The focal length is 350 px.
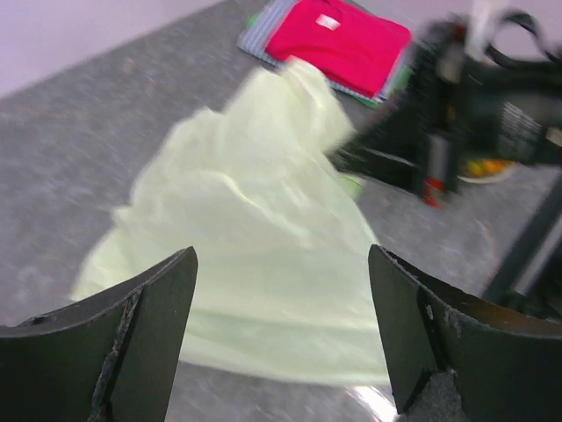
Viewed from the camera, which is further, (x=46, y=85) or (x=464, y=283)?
(x=46, y=85)

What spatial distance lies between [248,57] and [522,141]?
1.773ft

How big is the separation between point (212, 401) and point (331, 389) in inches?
5.26

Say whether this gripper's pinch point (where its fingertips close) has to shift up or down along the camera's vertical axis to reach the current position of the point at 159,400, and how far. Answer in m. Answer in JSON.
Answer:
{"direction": "down", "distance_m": 0.040}

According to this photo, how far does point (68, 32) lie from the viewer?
1.773 feet

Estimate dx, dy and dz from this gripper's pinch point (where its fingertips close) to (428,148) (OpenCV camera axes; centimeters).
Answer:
(8.6, -5.7, 5.4)

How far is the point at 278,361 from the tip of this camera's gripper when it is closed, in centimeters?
26.1

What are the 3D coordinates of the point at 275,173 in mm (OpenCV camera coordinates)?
(-8, -29, 260)

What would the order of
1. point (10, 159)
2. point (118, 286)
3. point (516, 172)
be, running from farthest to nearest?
point (516, 172) > point (10, 159) > point (118, 286)

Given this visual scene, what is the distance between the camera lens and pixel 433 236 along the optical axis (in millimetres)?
507

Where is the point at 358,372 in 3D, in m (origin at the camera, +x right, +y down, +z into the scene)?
(0.081, 0.177, 0.380)

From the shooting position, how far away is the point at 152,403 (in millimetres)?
101

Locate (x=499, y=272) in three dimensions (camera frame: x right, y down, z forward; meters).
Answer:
(0.311, 0.089, 0.497)

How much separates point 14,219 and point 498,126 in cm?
52.4

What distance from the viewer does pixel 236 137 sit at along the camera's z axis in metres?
0.261

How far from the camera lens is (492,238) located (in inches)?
20.51

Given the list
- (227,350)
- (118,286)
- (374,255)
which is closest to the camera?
(118,286)

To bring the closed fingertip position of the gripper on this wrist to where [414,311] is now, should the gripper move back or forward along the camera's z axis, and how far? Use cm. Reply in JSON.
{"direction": "back", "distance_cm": 5.2}

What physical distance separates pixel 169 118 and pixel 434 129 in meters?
0.445

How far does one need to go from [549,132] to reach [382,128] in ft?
0.301

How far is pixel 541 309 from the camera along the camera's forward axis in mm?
470

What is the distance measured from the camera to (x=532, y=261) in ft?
1.673

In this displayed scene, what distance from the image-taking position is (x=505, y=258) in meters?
0.510

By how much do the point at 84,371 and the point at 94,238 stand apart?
0.421 metres

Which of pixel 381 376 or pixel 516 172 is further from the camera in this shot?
pixel 516 172

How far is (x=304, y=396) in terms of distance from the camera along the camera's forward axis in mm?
387

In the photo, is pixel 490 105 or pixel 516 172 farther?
pixel 516 172
